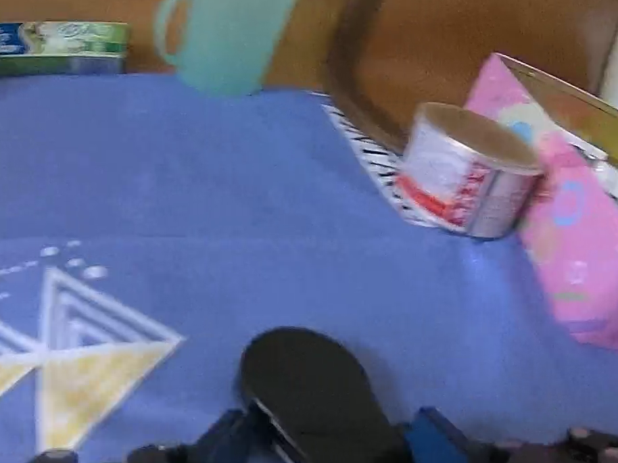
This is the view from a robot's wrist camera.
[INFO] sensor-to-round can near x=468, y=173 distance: 27 cm
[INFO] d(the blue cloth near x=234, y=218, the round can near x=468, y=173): 13 cm
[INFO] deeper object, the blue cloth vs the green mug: The green mug
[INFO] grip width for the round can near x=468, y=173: 8 cm
